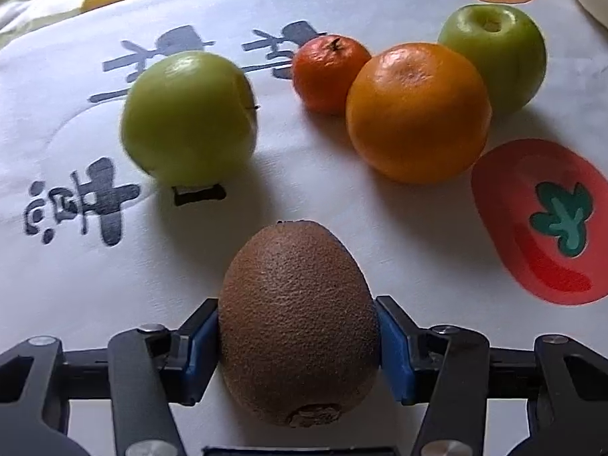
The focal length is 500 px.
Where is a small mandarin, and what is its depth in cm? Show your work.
Pixel: (329, 74)
Endpoints: (306, 110), (342, 36)
Apparent span = √((342 - 306)² + (110 - 36)²) = 82 px
Actual span ≈ 3.7 cm
Distance = focal length × actual span / apparent span = 500 × 3.7 / 82 = 22.6 cm
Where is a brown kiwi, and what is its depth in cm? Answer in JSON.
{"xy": [298, 325], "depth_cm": 12.2}
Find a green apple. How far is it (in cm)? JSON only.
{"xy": [189, 118], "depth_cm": 17.5}
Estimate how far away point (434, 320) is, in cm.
17.0
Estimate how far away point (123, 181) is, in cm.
20.8
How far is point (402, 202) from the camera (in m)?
0.201
